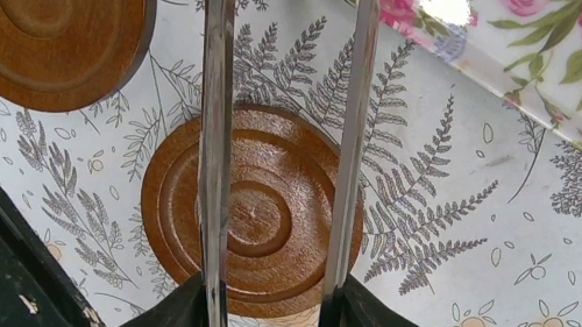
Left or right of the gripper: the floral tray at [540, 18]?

right

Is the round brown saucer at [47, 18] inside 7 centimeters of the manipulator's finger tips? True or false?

false

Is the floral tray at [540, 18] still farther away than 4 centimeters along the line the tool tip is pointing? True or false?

true

